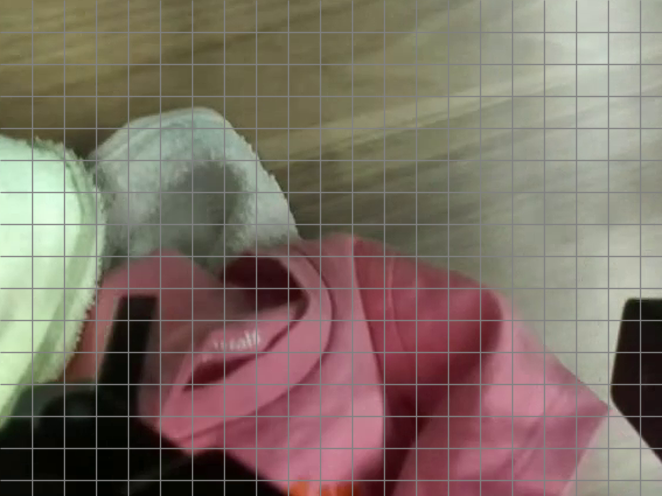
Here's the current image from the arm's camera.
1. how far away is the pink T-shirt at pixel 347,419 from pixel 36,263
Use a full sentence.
From pixel 36,263 to the pink T-shirt at pixel 347,419 it is 95 millimeters.
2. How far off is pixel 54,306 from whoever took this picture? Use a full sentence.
From the viewpoint of this photo, pixel 54,306 is 235 millimeters away.
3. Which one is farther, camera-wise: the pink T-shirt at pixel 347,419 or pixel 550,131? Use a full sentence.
Of the pink T-shirt at pixel 347,419 and pixel 550,131, the one farther from the camera is pixel 550,131.
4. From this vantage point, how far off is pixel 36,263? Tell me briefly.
The photo places pixel 36,263 at a depth of 231 millimeters.
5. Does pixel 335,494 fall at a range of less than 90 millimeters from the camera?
no
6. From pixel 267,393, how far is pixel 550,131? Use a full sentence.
The real-world distance between pixel 267,393 and pixel 550,131 is approximately 191 millimeters.
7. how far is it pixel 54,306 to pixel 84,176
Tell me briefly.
From pixel 54,306 to pixel 84,176 it is 38 millimeters.
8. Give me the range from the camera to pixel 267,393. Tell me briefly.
Pixel 267,393 appears at a camera distance of 214 millimeters.
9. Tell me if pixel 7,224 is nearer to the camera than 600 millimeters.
yes
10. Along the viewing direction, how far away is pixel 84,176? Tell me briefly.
In camera coordinates, pixel 84,176 has a depth of 241 millimeters.
